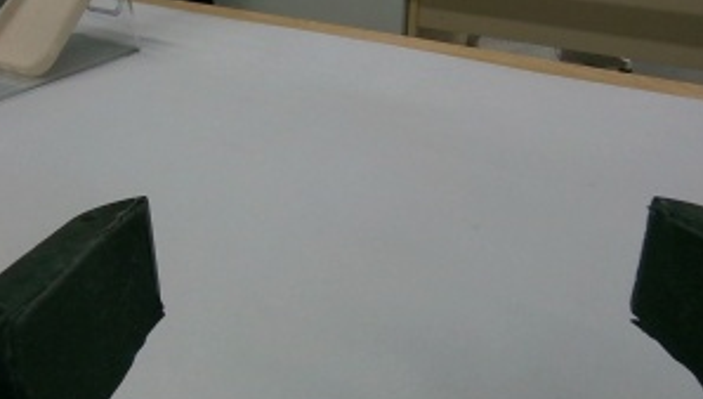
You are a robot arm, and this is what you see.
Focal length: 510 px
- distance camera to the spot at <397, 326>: 197 mm.
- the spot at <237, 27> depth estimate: 511 mm.
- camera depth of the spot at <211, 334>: 194 mm.
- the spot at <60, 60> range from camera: 397 mm.
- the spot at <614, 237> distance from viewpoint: 241 mm.
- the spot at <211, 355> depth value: 186 mm.
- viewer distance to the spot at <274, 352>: 187 mm.
